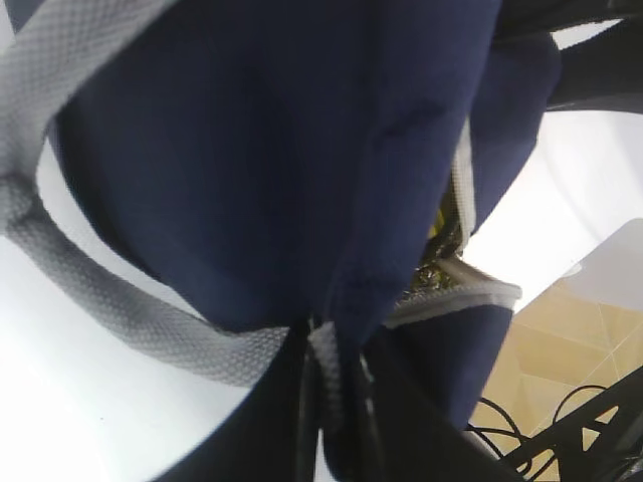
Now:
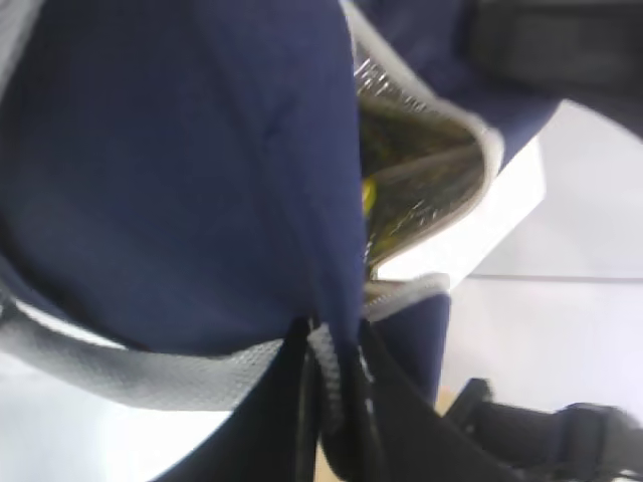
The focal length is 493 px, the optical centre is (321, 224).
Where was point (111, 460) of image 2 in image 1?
hidden
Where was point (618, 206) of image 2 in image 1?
out of view
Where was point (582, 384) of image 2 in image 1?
out of view
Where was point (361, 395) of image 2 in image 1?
on the gripper
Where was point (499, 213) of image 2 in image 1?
out of view
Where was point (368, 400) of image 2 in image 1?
on the gripper
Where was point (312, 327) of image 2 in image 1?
on the gripper
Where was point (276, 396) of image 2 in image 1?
on the gripper
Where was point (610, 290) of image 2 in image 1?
out of view
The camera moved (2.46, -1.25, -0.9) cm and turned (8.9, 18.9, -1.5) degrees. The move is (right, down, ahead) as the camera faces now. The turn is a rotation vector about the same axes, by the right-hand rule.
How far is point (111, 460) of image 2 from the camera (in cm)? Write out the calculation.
Same point in image 1: hidden, so can't triangulate
Depth ~ 29.6 cm
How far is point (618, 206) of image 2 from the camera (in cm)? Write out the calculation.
Same point in image 1: out of view, so can't triangulate
Depth ~ 78.8 cm
